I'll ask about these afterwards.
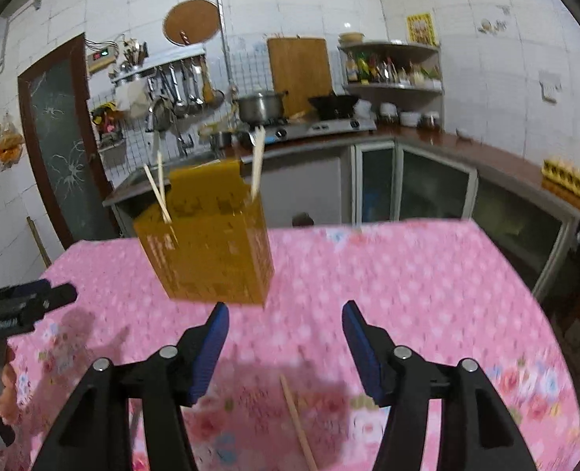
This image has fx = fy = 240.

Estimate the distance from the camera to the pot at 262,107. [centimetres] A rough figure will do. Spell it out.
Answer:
one hundred eleven centimetres
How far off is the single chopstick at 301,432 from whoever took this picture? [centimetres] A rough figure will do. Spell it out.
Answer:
sixteen centimetres
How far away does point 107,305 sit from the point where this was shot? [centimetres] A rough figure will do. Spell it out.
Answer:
thirty-one centimetres
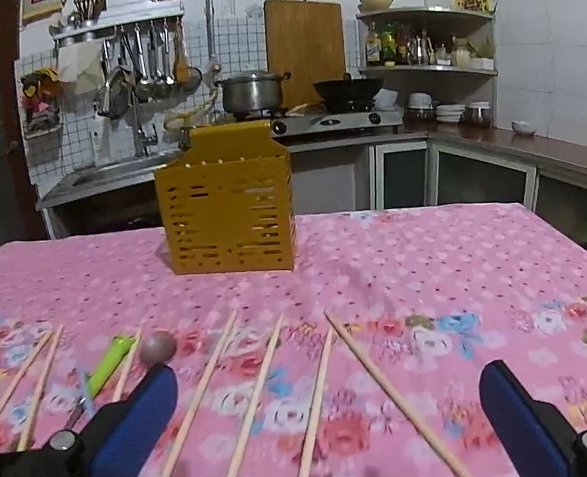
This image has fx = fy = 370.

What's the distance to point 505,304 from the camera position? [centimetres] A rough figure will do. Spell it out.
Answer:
thirty-one centimetres
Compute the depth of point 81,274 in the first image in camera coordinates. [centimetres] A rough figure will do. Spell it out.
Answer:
thirty-nine centimetres
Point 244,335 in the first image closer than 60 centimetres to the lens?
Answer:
yes
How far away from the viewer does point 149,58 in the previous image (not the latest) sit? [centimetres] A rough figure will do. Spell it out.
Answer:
ninety-nine centimetres
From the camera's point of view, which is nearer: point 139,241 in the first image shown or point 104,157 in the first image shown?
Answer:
point 139,241 in the first image shown
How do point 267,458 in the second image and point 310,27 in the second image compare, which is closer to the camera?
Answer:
point 267,458 in the second image
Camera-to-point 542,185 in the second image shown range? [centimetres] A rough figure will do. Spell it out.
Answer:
one hundred three centimetres
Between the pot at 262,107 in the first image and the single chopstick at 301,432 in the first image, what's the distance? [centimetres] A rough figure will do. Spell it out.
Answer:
one hundred twenty-six centimetres
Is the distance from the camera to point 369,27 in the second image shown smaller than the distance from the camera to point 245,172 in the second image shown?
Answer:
no
